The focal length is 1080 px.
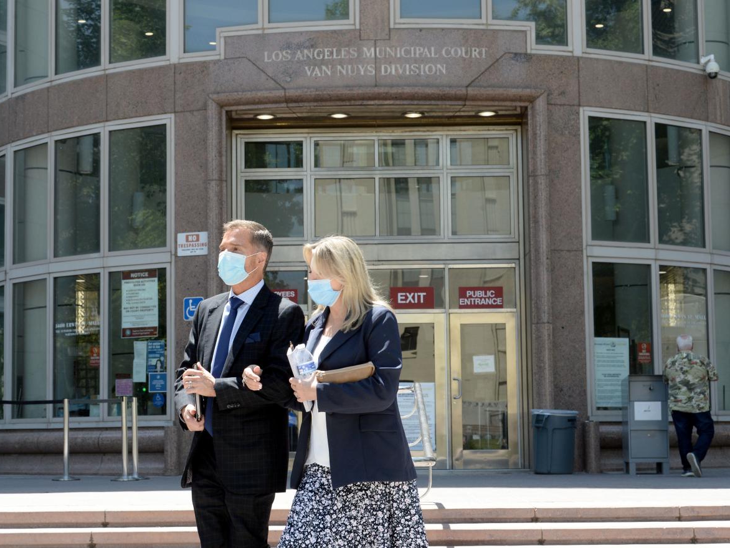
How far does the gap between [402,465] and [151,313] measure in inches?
414

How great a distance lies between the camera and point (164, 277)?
48.0ft

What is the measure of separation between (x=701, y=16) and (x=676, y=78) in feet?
4.02

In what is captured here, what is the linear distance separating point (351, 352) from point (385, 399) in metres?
0.27

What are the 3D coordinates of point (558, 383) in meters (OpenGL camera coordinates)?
(2.54, -1.43, -14.14)

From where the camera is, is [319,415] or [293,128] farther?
[293,128]

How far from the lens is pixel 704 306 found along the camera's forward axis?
15.3 meters

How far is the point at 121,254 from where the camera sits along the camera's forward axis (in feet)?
49.0

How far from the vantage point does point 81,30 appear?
15.6 metres

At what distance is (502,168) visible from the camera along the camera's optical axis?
1509cm

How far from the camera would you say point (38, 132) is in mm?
15736

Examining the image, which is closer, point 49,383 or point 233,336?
point 233,336

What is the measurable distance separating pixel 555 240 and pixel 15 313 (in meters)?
7.92

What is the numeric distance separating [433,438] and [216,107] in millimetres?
5280

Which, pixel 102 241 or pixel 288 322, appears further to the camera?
pixel 102 241

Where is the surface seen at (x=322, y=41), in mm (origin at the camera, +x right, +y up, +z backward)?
(-555, 3068, -14230)

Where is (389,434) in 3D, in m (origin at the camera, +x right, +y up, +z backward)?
(0.11, -0.69, -4.62)

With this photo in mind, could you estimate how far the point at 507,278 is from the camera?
49.1 feet

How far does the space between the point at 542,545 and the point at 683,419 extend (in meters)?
5.43

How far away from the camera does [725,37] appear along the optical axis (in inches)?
634

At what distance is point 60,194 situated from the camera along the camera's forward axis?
15.5 metres
